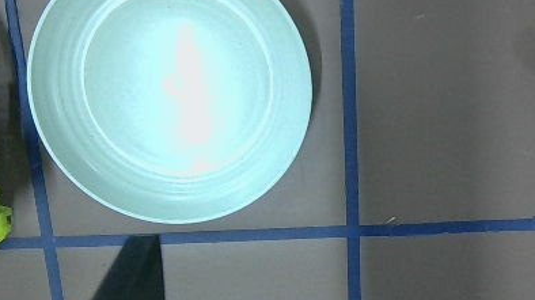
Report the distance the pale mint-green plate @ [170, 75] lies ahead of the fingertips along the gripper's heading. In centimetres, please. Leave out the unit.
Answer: 30
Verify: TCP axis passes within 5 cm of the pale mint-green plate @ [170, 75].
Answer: no
